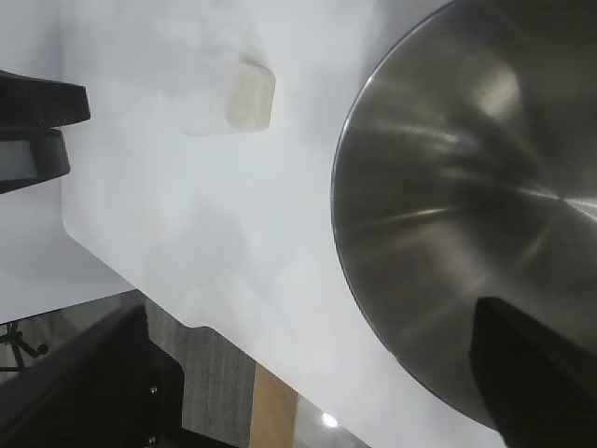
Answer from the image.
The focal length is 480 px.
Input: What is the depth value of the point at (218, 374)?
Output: 1.735 meters
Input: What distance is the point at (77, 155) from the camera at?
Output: 0.599 meters
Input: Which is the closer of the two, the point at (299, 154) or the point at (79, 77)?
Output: The point at (299, 154)
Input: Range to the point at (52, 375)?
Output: 0.085 meters
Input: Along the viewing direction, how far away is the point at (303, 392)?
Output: 0.385 meters
